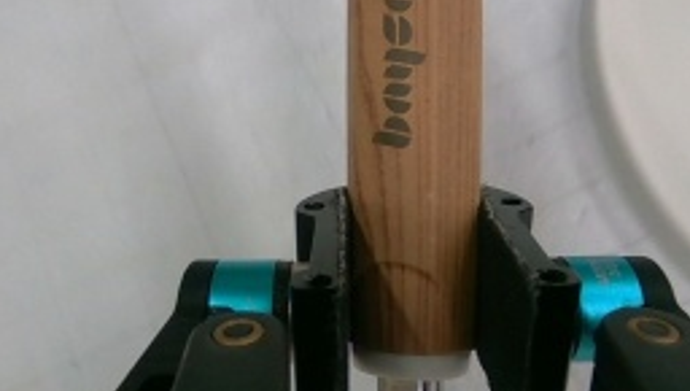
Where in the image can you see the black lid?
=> no black lid in view
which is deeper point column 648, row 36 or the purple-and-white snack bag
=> no purple-and-white snack bag in this image
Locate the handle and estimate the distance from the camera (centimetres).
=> column 413, row 95, 8.9 centimeters
